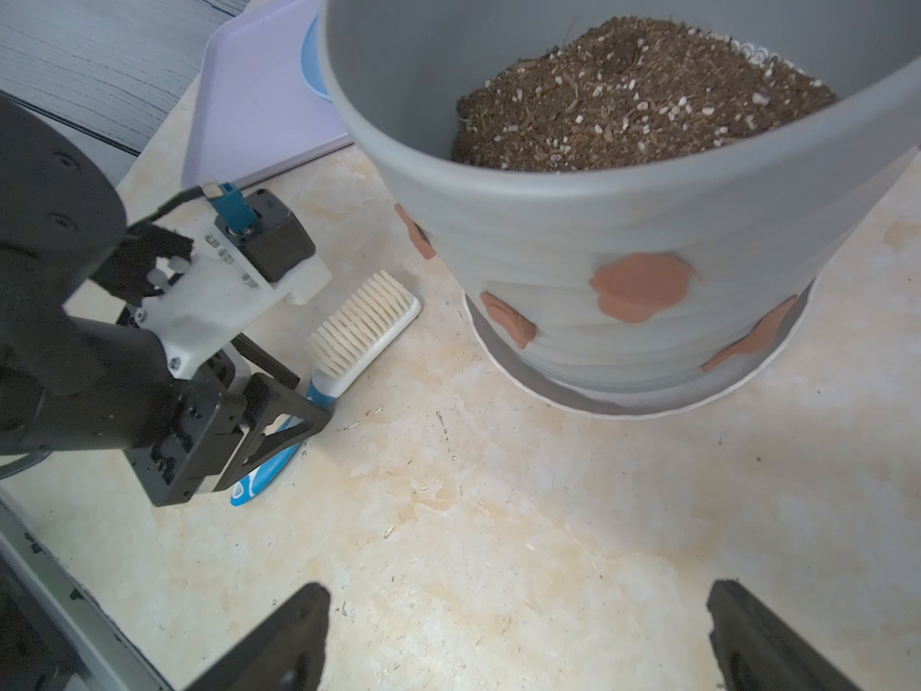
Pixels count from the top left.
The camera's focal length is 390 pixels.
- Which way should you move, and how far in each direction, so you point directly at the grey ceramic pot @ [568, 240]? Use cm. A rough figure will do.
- 1 cm right / 7 cm up.
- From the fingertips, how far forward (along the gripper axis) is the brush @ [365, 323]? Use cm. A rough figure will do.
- 21 cm.
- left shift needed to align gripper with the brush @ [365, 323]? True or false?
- True.
